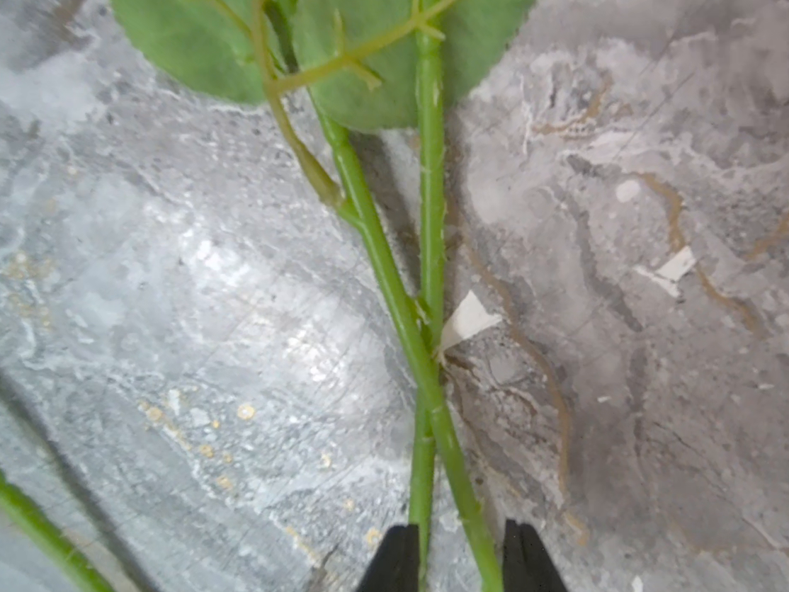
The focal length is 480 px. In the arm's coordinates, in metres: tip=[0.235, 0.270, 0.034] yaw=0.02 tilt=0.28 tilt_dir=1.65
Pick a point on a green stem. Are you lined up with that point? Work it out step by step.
Green stem: pixel (13, 503)
Going straight down, the gripper lands at: (470, 476)
Error right in the image ≈ -0.118 m
Error up in the image ≈ -0.010 m
Image right, in the arm's axes = (cos(yaw), sin(yaw)) = (cos(0.02), sin(0.02)) = (1.000, 0.020)
Image up, in the arm's axes = (-sin(yaw), cos(yaw)) = (-0.020, 1.000)
Move = error right · image right + error up · image up = -0.118 · (1.000, 0.020) + (-0.010) · (-0.020, 1.000) = (-0.118, -0.012) m
New position = tip + move = (0.235, 0.270) + (-0.118, -0.012) = (0.117, 0.258) m
Distance to move = √((-0.118)² + (-0.012)²) = 0.119 m
Lined up (within 0.02 m)? 0.119 ≥ 0.02, so no
